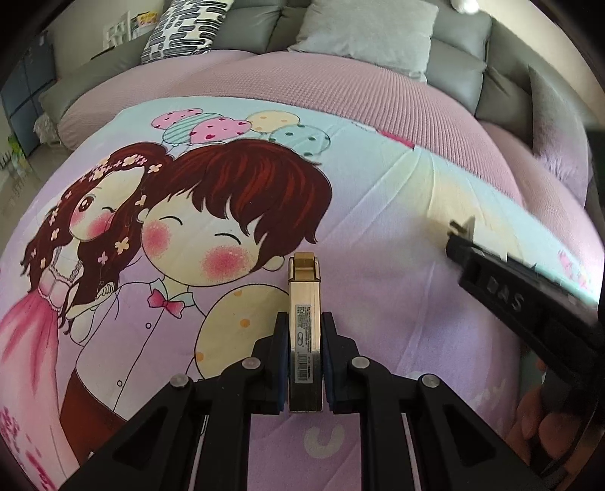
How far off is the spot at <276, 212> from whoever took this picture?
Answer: about 15.4 cm
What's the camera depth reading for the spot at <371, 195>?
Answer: about 17.2 cm
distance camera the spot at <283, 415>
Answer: about 10.0 cm
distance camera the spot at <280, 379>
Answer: about 7.2 cm
